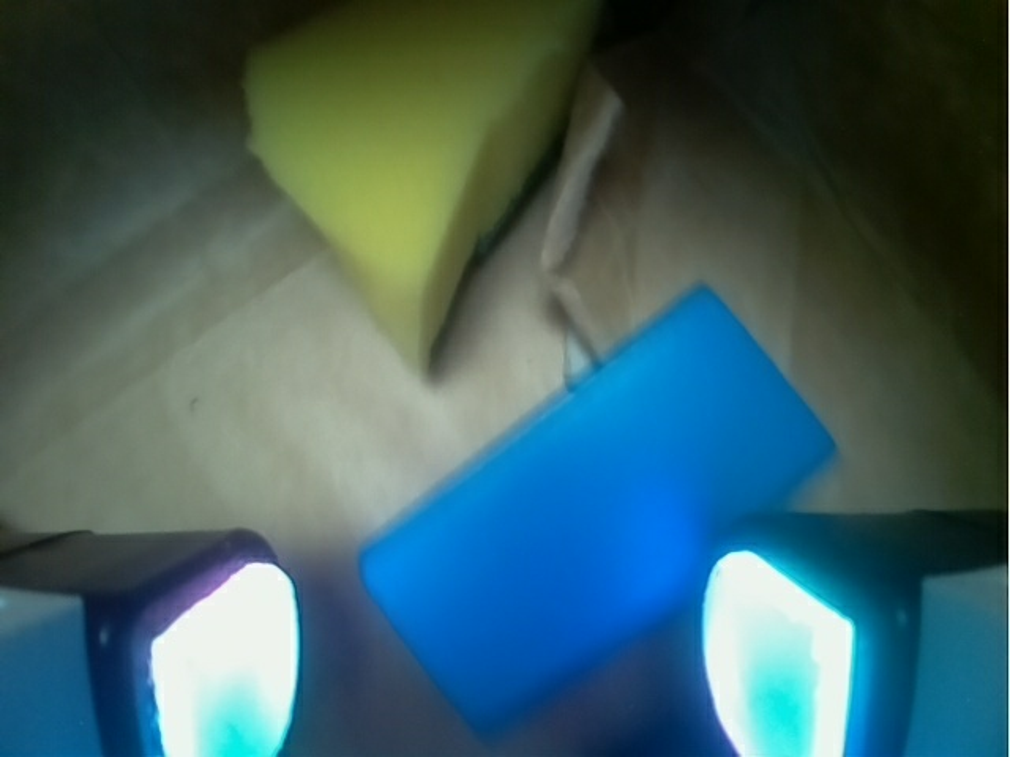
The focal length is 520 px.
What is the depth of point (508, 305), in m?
0.096
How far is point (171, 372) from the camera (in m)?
0.096
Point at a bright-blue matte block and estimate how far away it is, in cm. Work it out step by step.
Pixel: (562, 543)
Edges: (419, 658), (780, 374)
Size in pixels = √((780 - 419)² + (658 - 374)²) = 459 px
True size ≈ 7.6 cm
Depth = focal length · true size / size in pixels = 520 · 7.6 / 459 = 8.6 cm
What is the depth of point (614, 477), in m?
0.085
